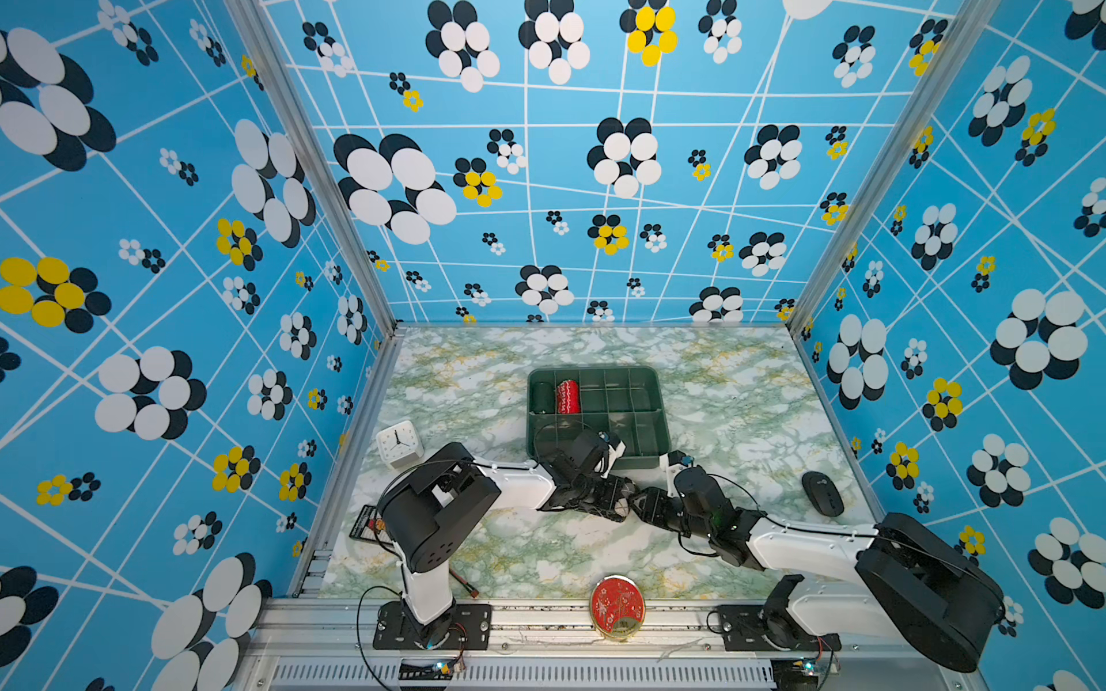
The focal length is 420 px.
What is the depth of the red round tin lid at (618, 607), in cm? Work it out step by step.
Opposite edges: (591, 607), (646, 607)
Actual span ≈ 9.7 cm
Span in the image = 646 - 591 = 55 px
Distance from the camera = focal length * actual span / span in the image = 420 * 9.7 / 55 = 74.1 cm
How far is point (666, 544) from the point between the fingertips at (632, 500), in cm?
10.6
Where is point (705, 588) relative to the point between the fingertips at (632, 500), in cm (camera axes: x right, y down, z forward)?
12.3, 13.9, -8.2
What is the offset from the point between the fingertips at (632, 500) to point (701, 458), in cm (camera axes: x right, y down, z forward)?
17.1, -6.5, 9.2
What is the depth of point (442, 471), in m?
0.510
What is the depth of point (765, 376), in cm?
111.2
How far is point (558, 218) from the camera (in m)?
1.013
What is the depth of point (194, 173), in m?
0.621
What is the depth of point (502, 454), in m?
0.972
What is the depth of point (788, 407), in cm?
104.9
